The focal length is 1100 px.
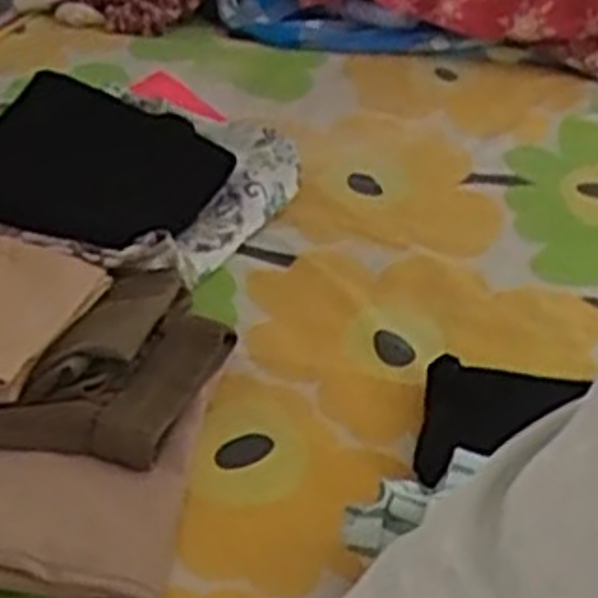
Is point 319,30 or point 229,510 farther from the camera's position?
point 319,30

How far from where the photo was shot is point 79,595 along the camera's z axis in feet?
2.28

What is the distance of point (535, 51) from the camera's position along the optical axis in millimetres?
1533

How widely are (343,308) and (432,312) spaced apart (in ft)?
0.28

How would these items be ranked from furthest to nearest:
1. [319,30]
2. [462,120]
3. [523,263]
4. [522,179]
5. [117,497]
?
[319,30]
[462,120]
[522,179]
[523,263]
[117,497]

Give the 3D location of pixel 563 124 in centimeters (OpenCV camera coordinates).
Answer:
(32.9, -21.7, 139.7)

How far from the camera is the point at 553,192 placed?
1.25m

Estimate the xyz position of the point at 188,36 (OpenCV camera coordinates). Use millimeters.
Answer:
(-158, -375, 1576)

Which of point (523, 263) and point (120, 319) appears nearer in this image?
point (120, 319)

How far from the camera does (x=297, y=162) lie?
3.859 feet

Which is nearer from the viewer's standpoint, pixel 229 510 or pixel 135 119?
pixel 229 510

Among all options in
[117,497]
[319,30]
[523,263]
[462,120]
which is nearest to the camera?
[117,497]

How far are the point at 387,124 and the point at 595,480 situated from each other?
1.10 metres

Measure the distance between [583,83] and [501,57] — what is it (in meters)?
0.12

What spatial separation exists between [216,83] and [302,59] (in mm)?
167

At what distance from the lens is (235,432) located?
0.87 metres

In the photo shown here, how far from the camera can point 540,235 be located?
3.821 ft

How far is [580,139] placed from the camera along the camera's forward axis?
1.36 metres

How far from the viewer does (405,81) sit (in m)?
1.50

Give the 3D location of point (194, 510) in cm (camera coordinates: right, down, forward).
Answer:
(-7.4, 14.9, 76.9)

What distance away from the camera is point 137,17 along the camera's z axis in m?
1.58

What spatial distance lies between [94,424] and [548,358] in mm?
408

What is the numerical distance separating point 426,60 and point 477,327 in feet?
2.03
